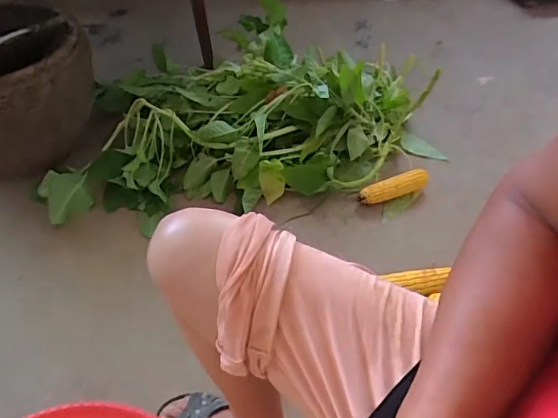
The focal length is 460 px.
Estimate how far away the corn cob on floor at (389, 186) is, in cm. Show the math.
Edge pixels: (358, 198), (428, 175)
Physical size ≈ 17.7 cm
Apparent size = √((428 − 358)² + (198 − 175)²) = 74 px
Distance from the camera = focal length × physical size ÷ apparent size = 460 × 17.7 ÷ 74 = 110.0 cm
